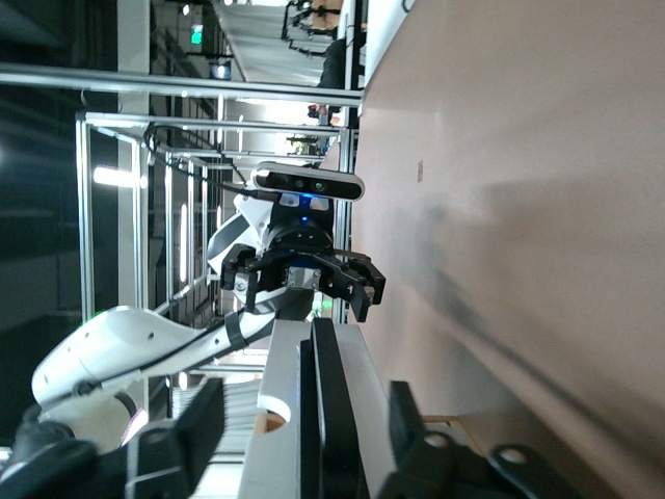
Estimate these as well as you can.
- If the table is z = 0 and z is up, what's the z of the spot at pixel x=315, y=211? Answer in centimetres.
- 15.8 centimetres
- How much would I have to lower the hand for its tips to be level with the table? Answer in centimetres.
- 16.7 centimetres
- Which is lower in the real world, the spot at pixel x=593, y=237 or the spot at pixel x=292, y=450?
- The spot at pixel x=593, y=237
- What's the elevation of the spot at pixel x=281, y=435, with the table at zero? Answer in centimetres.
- 17.7 centimetres
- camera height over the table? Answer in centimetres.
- 17.4 centimetres
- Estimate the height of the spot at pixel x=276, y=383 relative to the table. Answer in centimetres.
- 18.2 centimetres
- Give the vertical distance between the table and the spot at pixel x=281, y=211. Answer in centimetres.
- 19.1 centimetres
